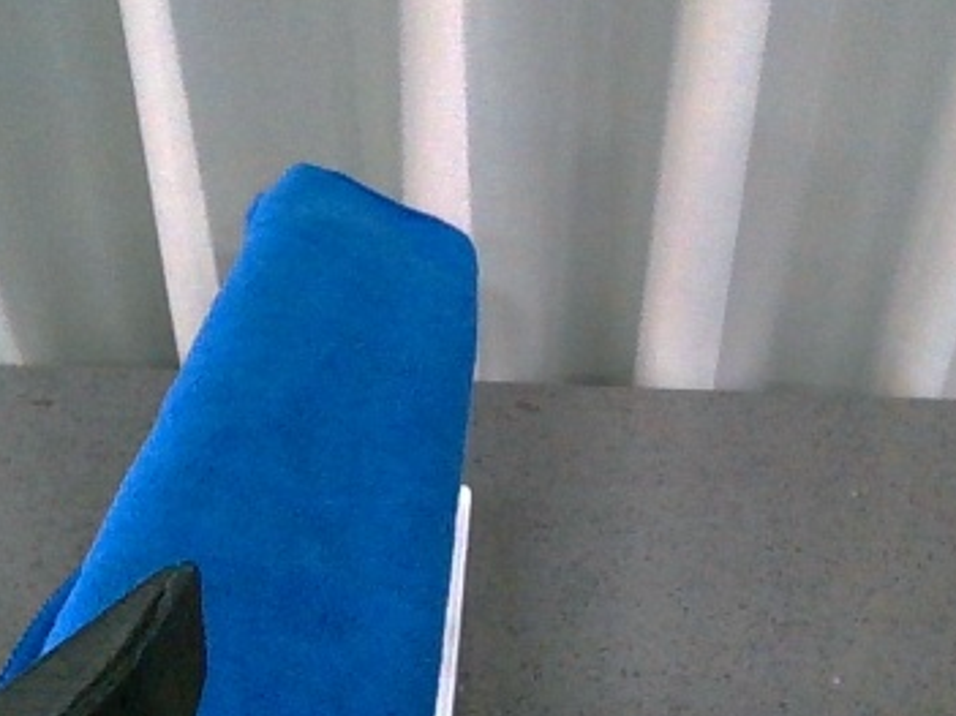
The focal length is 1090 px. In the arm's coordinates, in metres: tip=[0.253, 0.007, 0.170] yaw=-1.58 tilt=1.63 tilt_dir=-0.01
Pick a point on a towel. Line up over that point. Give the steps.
Towel: pixel (298, 559)
Going straight down, the gripper lands: below the image
Gap right in the image ≈ -0.074 m
Gap up in the image ≈ 0.174 m
Image right, in the arm's axes = (cos(yaw), sin(yaw)) = (cos(-1.58), sin(-1.58)) = (-0.009, -1.000)
Image up, in the arm's axes = (-sin(yaw), cos(yaw)) = (1.000, -0.009)
Move = gap right · image right + gap up · image up = -0.074 · (-0.009, -1.000) + 0.174 · (1.000, -0.009) = (0.175, 0.072) m
New position = tip + move = (0.253, 0.007) + (0.175, 0.072) = (0.428, 0.079) m
Length of the move = √(0.175² + 0.072²) = 0.189 m
Lined up before moving (within 0.02 m)? 0.189 ≥ 0.02, so no
